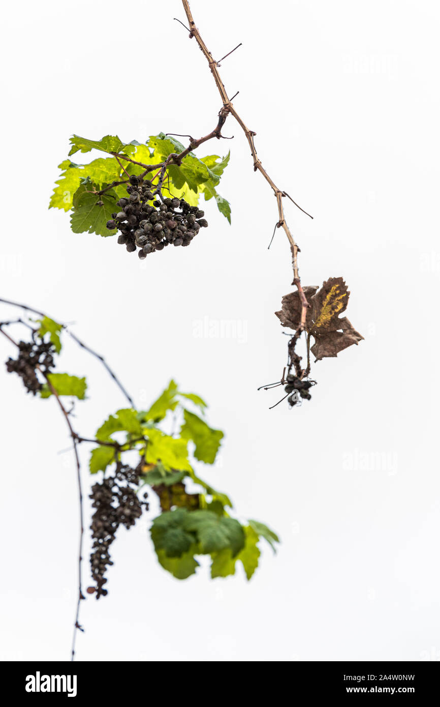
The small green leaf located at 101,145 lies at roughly 1.00 metres from the camera.
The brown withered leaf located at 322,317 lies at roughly 0.97 metres from the camera.
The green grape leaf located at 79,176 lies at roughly 1.06 metres from the camera.
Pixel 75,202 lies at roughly 1.06 metres from the camera.
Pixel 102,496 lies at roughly 0.76 metres from the camera.
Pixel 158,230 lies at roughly 0.98 metres from the camera.
